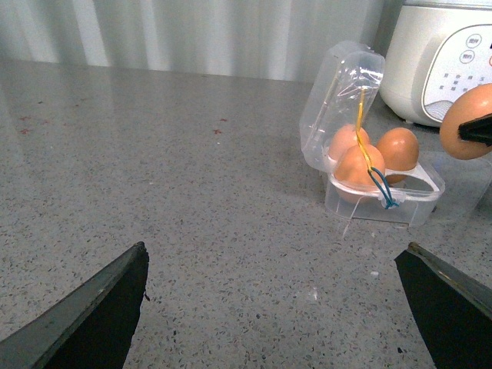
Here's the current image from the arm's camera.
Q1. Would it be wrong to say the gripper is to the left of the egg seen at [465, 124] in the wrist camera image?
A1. No

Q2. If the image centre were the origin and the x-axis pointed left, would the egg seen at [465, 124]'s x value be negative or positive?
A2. Negative

